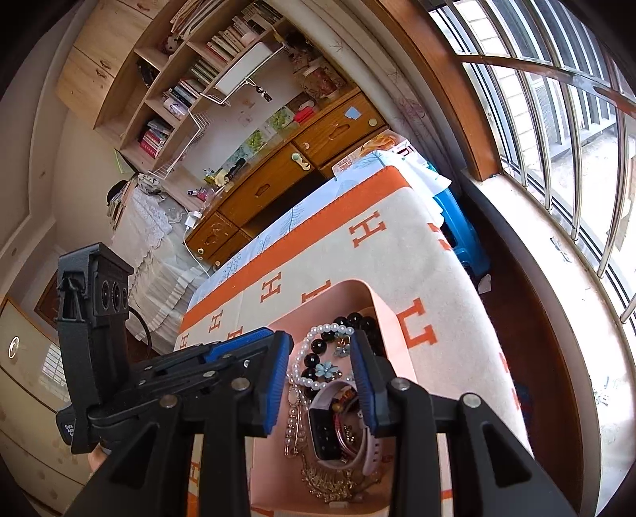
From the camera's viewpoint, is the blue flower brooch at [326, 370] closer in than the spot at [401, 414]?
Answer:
Nope.
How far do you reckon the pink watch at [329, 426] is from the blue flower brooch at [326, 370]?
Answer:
Around 5.6 cm, point to point.
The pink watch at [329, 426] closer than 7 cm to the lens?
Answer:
Nope.
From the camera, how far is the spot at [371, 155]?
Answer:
Approximately 41.7 cm.
